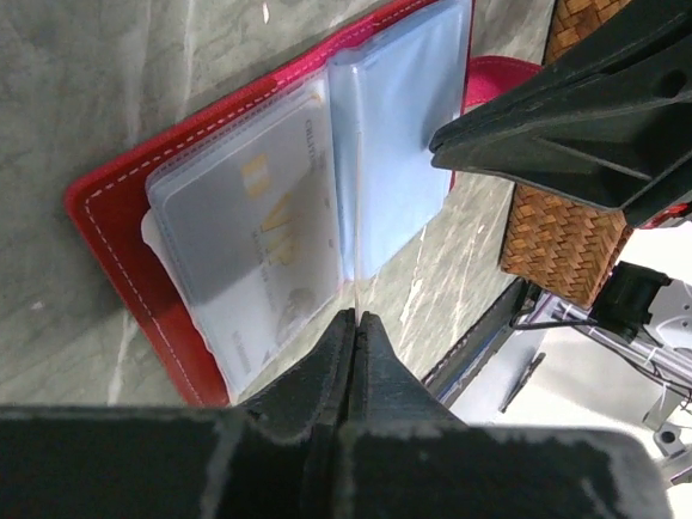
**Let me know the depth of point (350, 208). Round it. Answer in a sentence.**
Point (350, 208) has a depth from the camera of 19 cm.

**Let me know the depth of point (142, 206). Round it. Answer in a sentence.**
Point (142, 206) has a depth from the camera of 12 cm.

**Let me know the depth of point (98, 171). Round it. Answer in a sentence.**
Point (98, 171) has a depth from the camera of 11 cm.

